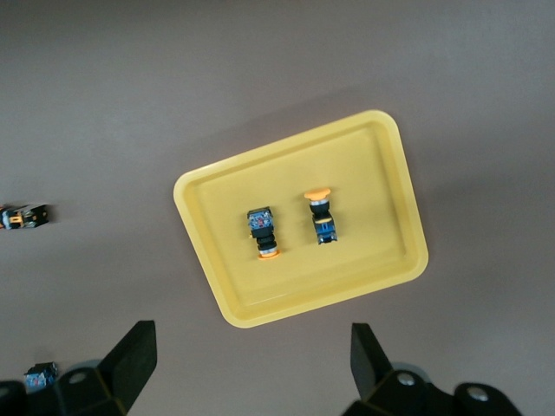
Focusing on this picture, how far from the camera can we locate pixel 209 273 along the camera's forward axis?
516mm

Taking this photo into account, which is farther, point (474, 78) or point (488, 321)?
point (488, 321)

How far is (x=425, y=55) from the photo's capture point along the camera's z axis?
0.46 meters

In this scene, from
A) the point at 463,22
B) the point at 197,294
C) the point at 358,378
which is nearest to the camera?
the point at 358,378

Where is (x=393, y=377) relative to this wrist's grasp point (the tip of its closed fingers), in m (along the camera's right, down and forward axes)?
(0.047, -0.006, -0.057)

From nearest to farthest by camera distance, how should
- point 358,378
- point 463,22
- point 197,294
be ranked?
point 358,378
point 463,22
point 197,294

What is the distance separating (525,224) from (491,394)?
21.00 inches

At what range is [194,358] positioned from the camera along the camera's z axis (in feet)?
1.92

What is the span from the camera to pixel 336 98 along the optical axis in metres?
0.48

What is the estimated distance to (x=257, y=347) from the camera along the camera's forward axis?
0.58 meters

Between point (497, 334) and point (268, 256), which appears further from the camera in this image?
point (497, 334)

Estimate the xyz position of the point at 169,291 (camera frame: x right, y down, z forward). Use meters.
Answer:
(-0.183, 0.137, 0.557)

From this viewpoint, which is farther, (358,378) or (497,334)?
(497,334)

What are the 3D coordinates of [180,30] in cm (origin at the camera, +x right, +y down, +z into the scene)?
(-13.7, -24.8, 46.1)

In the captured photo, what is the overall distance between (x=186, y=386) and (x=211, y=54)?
55.8 cm

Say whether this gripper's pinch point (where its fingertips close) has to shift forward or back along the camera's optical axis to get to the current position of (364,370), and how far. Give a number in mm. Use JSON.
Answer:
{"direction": "back", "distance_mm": 38}

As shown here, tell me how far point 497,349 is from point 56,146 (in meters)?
0.79

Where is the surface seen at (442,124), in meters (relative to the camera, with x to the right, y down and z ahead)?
(0.237, -0.124, 0.484)

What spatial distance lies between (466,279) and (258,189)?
14.40 inches

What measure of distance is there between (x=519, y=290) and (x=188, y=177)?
55.6 cm

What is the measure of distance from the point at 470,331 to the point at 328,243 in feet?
0.95

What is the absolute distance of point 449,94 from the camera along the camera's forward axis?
1.557 feet

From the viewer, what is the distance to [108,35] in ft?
1.52

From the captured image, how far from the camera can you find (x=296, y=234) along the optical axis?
529mm

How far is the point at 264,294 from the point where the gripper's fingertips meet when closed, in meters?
0.40

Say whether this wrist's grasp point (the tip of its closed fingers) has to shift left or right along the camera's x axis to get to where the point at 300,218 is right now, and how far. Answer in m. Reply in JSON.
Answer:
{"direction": "right", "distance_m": 0.043}

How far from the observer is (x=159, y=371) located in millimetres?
593
